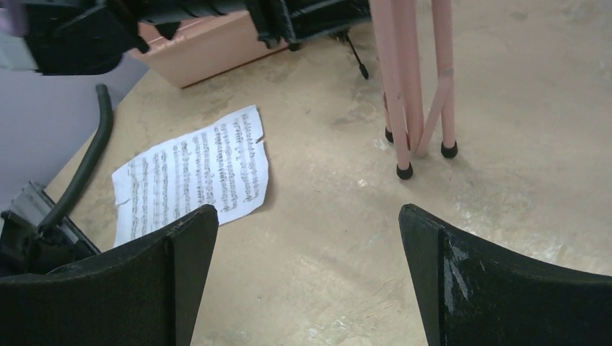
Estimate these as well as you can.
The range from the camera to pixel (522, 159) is 36.5 centimeters.
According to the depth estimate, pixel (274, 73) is 58.3 centimeters from the camera.
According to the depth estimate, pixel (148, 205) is 53.3 centimeters from the camera.
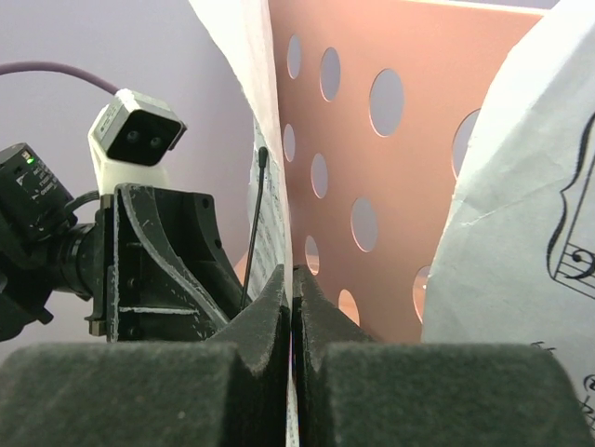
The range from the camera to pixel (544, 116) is 6.2 centimeters.
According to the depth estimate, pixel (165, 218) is 27.6 centimeters from the camera.
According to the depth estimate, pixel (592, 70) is 5.5 centimeters from the camera.
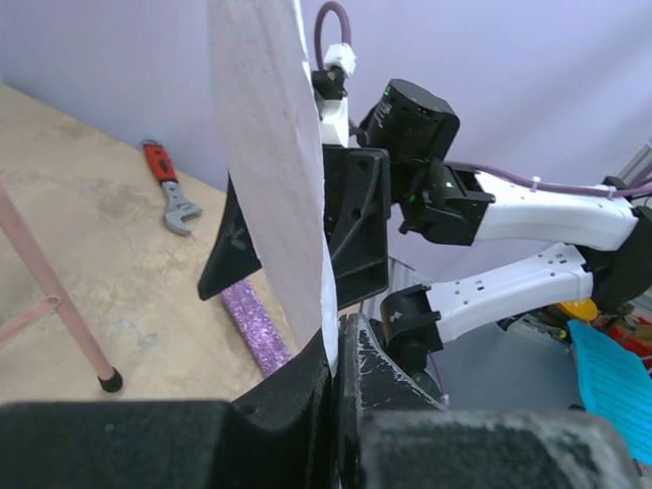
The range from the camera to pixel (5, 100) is 76.0 centimeters.
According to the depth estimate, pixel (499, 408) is 67.7 centimeters from the camera.
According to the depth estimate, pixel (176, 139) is 81.8 centimeters from the camera.
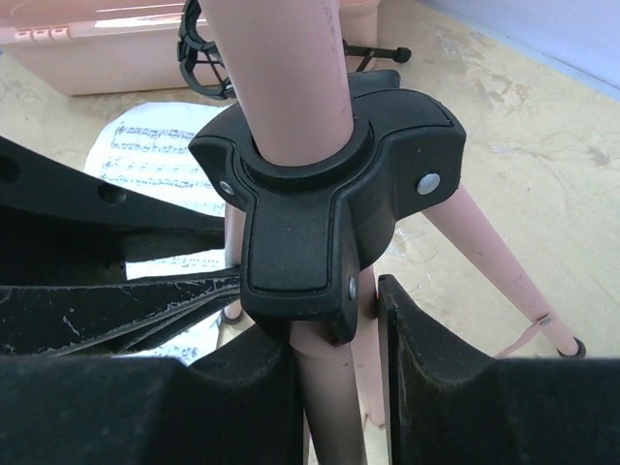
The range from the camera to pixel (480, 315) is 34.5 centimeters.
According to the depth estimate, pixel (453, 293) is 35.8 centimeters from the camera.
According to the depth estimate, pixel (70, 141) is 53.5 centimeters from the camera.
